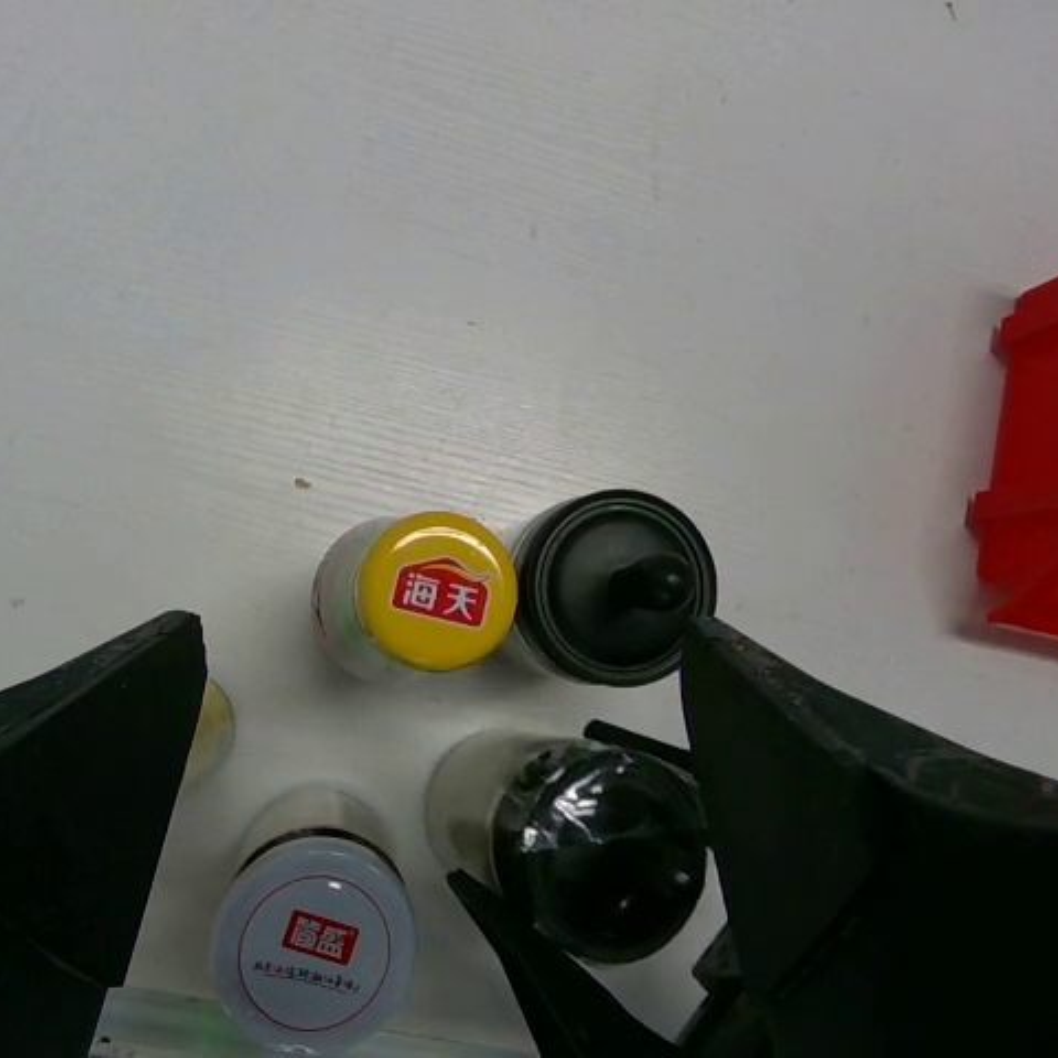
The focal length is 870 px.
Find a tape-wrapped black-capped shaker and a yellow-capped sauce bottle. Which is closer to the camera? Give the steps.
Tape-wrapped black-capped shaker: at (600, 849), depth ≈ 23.2 cm
Yellow-capped sauce bottle: at (419, 589), depth ≈ 17.2 cm
Comparison: 17.2 < 23.2
Answer: yellow-capped sauce bottle
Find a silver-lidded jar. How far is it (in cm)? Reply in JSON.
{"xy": [311, 951], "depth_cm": 25.0}
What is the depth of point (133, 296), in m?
0.351
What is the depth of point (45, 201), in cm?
34.9
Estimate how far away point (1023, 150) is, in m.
0.433
